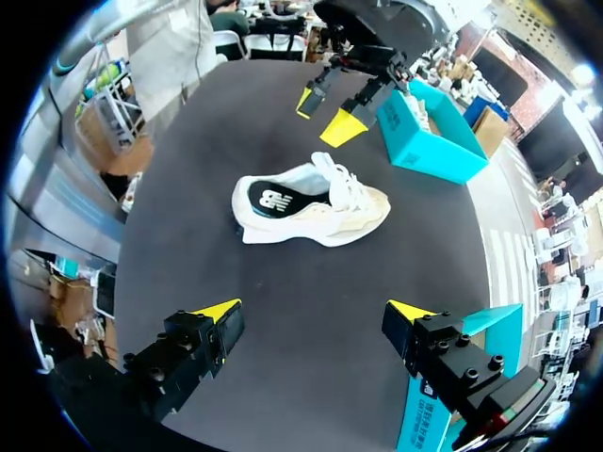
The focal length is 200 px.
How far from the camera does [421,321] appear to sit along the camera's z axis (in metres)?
0.070

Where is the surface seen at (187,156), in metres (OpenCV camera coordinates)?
(-0.311, -0.182, 0.385)

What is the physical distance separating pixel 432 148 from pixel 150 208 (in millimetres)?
674

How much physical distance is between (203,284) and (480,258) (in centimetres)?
71.0

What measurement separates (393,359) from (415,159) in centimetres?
47.1

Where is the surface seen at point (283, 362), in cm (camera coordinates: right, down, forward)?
(-5.5, 22.4, 28.5)

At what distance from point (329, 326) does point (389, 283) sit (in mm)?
145

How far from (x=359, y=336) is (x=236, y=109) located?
642mm

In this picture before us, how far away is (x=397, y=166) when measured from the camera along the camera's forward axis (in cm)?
47.8

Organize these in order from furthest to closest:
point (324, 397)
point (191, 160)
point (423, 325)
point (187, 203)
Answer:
point (191, 160), point (187, 203), point (324, 397), point (423, 325)

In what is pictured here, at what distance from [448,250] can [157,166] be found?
2.503 feet

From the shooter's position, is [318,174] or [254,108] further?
[254,108]

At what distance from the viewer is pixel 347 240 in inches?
14.12

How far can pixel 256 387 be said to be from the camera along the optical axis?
0.848ft

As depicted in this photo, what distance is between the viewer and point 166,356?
0.142 ft

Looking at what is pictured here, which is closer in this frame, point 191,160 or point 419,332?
point 419,332

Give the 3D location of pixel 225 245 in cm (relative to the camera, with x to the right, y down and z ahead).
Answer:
(-16.3, 2.5, 33.7)

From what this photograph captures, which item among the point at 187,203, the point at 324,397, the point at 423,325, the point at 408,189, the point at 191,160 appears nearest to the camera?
the point at 423,325

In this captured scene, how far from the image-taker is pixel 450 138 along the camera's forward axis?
21.45 inches

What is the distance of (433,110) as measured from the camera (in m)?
0.605

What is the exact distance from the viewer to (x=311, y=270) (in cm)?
34.9

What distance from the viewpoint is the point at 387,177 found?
1.498 feet

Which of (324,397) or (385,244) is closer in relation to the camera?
(324,397)
